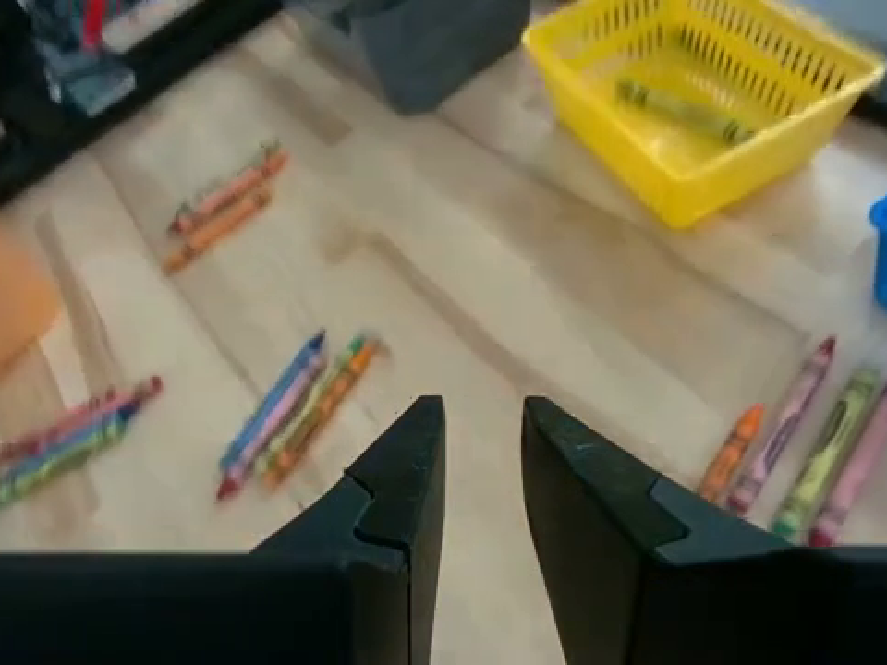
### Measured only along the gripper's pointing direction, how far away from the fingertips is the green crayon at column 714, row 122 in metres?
0.264

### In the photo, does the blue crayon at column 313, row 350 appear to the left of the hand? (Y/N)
Y

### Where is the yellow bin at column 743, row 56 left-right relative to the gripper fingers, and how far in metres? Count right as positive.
+0.159

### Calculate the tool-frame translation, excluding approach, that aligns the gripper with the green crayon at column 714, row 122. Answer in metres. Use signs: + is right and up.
[+0.143, +0.048]

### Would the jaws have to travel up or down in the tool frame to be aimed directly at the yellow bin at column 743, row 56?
up

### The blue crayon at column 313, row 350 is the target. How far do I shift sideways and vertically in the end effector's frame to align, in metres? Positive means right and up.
[-0.084, -0.072]

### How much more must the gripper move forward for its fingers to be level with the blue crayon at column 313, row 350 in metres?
0.216

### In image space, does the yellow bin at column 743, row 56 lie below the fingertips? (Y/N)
N

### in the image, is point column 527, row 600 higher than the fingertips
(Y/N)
N

